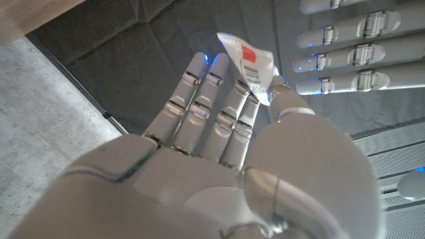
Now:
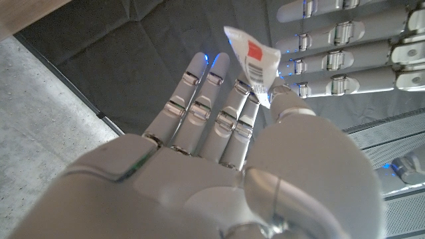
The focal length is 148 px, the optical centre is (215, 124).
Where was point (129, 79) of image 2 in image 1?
[135, 79]
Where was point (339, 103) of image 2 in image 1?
[347, 107]
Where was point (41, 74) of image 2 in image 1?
[50, 74]
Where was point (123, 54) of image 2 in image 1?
[131, 55]
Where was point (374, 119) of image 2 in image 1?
[384, 125]
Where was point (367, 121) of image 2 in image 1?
[376, 126]
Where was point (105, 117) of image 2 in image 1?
[110, 117]
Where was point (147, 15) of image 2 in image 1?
[155, 17]
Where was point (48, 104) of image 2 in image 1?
[56, 103]
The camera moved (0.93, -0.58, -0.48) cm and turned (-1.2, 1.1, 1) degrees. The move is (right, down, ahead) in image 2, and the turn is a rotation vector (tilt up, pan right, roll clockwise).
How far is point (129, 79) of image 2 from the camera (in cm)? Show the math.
In image 1: (135, 79)
Lens distortion: small
Without the rotation = (135, 79) rotated by (1.2, -1.1, -1) degrees = (130, 77)
Disparity in y = 77 - 79 = -2 px, too small to triangulate
Depth ~ 59.0 cm
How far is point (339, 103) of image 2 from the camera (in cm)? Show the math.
In image 1: (347, 107)
Lens distortion: small
Without the rotation = (347, 107) rotated by (1.2, -1.1, -1) degrees = (342, 102)
Disparity in x = 342 - 339 = 3 px, too small to triangulate
Depth ~ 67.5 cm
